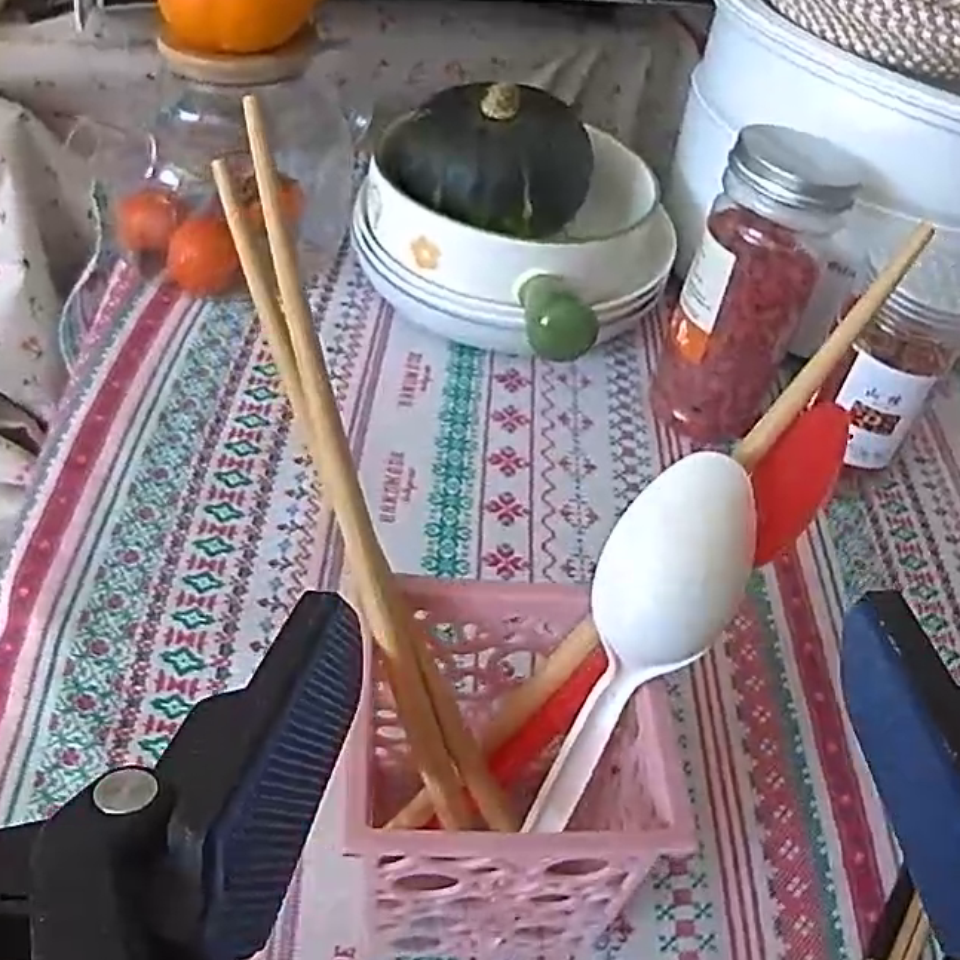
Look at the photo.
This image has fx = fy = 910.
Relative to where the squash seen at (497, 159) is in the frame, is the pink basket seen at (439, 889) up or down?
down
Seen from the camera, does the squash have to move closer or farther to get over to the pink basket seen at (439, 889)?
closer
